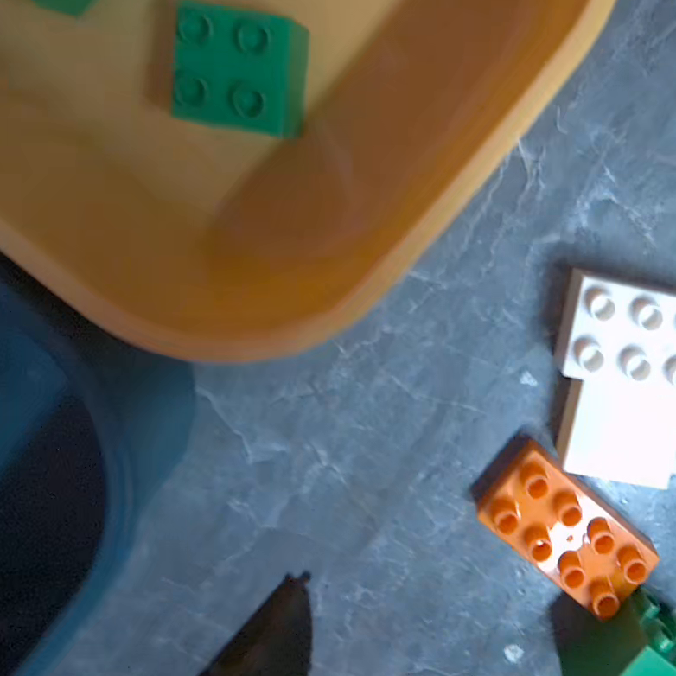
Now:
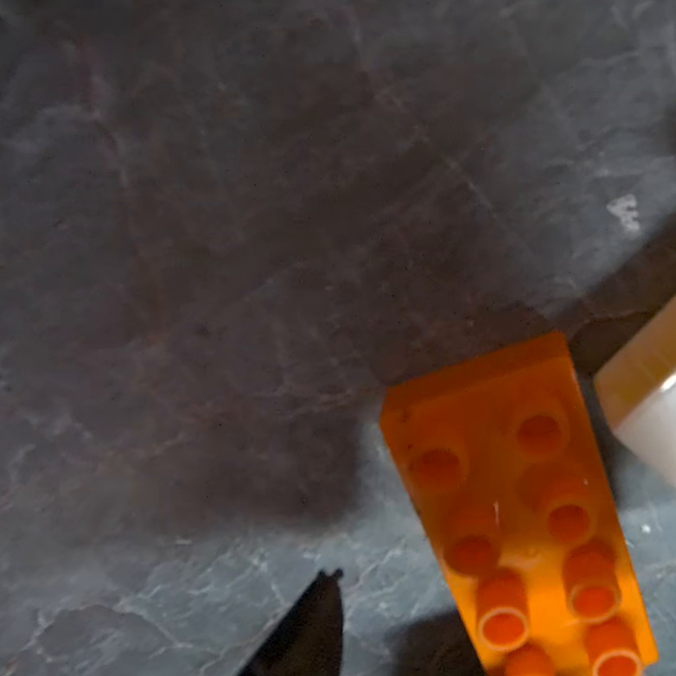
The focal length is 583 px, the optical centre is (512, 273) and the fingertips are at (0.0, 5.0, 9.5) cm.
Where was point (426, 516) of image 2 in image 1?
[517, 547]
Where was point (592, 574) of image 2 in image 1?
[598, 531]
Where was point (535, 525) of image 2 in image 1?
[562, 525]
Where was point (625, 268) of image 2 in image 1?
[541, 398]
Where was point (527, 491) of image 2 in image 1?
[550, 513]
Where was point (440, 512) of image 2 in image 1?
[521, 541]
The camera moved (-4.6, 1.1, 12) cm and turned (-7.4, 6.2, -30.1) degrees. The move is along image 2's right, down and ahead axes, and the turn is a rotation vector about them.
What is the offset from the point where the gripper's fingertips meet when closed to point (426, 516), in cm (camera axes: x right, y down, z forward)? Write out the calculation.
In image 1: (517, 547)
Lens distortion: small, but non-square pixels can throw off triangulation
Estimated depth: about 9.5 cm
Right of the camera: about -1.4 cm
Down from the camera: about 3.7 cm
From the fingertips = (right, down, depth) - fingertips = (-1.4, 3.7, 9.5) - (0.0, 5.0, 9.5) = (-1.4, -1.3, 0.0) cm
Between the fingers? maybe
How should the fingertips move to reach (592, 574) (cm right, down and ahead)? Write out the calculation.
In image 1: (598, 531)
Lens distortion: small, but non-square pixels can throw off triangulation
Estimated depth: about 9.9 cm
Right of the camera: about 1.4 cm
Down from the camera: about 4.8 cm
From the fingertips = (right, down, depth) - fingertips = (1.4, 4.8, 9.9) - (0.0, 5.0, 9.5) = (1.4, -0.2, 0.4) cm
Between the fingers? yes
